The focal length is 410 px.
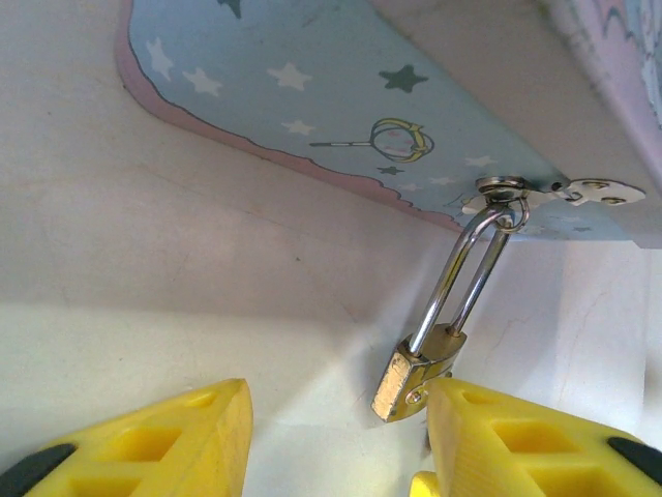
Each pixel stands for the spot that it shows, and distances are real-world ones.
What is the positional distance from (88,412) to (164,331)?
0.020m

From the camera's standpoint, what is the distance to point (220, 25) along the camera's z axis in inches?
2.13

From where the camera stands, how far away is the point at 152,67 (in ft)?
0.233

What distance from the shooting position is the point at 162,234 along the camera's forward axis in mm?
86

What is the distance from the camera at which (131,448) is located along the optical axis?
0.232 ft

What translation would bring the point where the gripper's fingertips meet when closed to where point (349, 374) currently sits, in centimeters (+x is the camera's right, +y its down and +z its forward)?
(0.4, 0.5, 3.3)

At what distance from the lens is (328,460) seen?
0.395ft

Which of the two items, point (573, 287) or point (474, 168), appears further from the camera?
point (573, 287)

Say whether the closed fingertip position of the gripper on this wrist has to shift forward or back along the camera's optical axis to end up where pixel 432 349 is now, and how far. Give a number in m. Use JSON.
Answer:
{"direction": "forward", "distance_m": 0.030}

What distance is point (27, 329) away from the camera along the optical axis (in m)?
0.070

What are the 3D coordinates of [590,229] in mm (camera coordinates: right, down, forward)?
(80, -5, 125)

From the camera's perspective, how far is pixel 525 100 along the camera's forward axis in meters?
0.055

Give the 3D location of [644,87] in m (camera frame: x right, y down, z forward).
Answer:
(0.052, -0.026, 0.067)

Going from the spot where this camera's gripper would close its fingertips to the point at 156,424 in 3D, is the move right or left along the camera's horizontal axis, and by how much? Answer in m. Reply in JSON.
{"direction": "left", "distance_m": 0.033}

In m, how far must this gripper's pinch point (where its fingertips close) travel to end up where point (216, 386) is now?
0.028

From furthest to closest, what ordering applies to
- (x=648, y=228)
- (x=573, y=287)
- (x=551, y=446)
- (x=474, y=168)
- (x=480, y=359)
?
1. (x=573, y=287)
2. (x=480, y=359)
3. (x=648, y=228)
4. (x=474, y=168)
5. (x=551, y=446)

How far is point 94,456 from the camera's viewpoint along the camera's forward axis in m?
0.061

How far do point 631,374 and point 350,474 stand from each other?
438 millimetres

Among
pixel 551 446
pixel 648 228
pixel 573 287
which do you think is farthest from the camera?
pixel 573 287

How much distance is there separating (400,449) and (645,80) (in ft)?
0.427

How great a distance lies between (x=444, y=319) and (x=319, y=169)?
9.1 cm

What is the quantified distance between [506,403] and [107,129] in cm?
9.3

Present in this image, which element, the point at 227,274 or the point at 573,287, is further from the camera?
the point at 573,287

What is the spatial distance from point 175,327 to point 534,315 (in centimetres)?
21.0

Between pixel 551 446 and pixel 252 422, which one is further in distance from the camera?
pixel 252 422

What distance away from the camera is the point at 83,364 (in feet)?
0.250

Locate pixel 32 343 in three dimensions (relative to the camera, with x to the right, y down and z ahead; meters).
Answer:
(-0.053, 0.017, 0.071)
